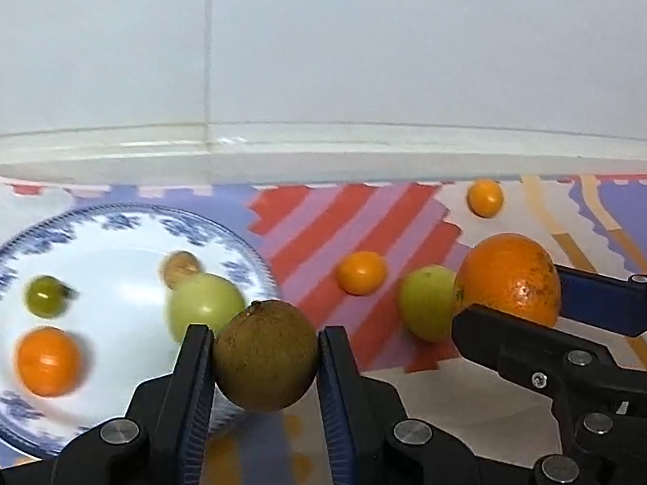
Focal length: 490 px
If the small brown round fruit at (263, 352) gets picked up only if it is not closer to the camera than the green apple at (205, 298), does the small brown round fruit at (263, 352) get picked up?
Answer:
no
Using a heat-style depth colormap where near is light and far is dark, would the green apple or the small brown round fruit at (263, 352) be the darker patch? Answer the green apple or the small brown round fruit at (263, 352).
Answer:
the green apple
Hit the green apple sideways toward the nearest side edge of the frame. Which way is that, right or left?
Answer:
left
